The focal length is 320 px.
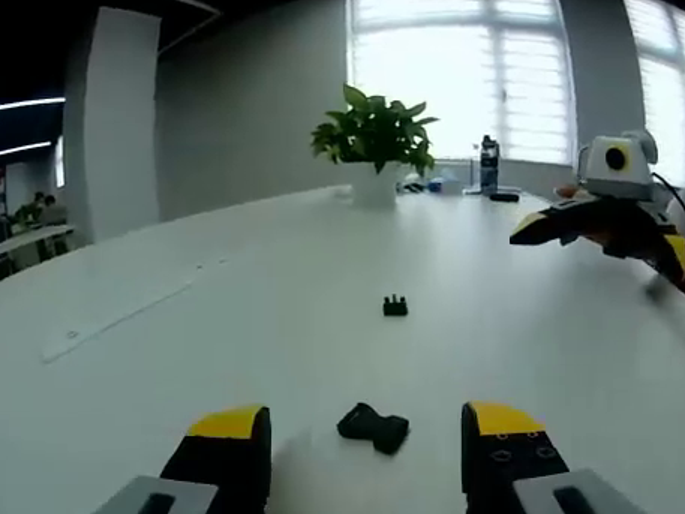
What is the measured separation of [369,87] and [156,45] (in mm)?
1954

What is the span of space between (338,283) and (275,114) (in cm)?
241.1

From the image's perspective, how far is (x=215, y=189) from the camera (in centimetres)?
272.1

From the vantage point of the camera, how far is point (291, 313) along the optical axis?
25.6 centimetres

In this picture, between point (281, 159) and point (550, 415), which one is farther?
point (281, 159)

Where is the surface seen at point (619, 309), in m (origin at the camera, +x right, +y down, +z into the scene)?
(0.252, 0.047, 0.204)

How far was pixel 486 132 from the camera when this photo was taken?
6.588 ft

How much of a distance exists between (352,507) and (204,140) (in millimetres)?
3081

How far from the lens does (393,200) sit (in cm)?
90.4

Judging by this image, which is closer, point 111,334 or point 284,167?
point 111,334

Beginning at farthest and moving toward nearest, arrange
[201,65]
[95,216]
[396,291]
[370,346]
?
[201,65]
[95,216]
[396,291]
[370,346]

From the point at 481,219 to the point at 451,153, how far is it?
5.689 ft

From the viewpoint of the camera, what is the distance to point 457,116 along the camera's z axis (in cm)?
204.8

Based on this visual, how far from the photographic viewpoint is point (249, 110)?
240.8 centimetres

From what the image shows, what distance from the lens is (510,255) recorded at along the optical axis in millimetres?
379

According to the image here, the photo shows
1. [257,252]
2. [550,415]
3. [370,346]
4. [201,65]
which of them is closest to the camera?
[550,415]

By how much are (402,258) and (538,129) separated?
7.210 feet

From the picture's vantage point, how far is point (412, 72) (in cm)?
206.1

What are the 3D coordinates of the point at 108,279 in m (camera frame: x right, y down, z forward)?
(-0.336, 0.030, 0.365)

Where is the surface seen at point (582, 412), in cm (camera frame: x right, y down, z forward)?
(12.3, 8.0, 11.4)

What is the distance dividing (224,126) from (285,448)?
9.500 ft

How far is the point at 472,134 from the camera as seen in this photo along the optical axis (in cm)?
204.9

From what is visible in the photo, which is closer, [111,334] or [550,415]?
[550,415]
